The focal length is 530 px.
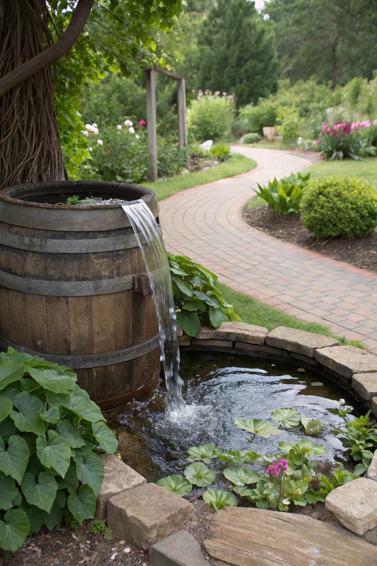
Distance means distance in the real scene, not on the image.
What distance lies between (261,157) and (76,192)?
11.9 m

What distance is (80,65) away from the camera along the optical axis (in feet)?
14.9

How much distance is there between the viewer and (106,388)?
109 inches

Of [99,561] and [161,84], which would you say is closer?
[99,561]

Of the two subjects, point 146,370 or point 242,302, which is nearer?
point 146,370

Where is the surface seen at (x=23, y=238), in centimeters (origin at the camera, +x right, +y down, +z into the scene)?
(-78, -21, 248)

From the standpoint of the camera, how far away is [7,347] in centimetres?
276

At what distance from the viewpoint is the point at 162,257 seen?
2896 mm

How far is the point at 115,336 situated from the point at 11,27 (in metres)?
1.99

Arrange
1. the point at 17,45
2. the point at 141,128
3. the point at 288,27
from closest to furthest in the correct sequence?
the point at 17,45 < the point at 141,128 < the point at 288,27

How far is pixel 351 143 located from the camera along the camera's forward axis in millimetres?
12617

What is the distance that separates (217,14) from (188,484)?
1032 inches

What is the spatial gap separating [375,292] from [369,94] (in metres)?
14.1

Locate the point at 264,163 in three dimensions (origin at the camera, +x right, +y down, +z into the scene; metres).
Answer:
(1.93, -3.04, 13.38)

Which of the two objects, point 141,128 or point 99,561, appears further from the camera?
point 141,128

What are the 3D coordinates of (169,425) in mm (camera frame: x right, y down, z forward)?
(-100, 753, 2795)

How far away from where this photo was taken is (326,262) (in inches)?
227

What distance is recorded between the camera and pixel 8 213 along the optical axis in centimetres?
250

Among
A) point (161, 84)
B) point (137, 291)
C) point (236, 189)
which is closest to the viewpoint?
point (137, 291)

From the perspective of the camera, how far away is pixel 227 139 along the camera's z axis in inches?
735

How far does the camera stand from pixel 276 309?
14.4 ft

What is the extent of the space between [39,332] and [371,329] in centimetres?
256

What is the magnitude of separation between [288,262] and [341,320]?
1.68 metres
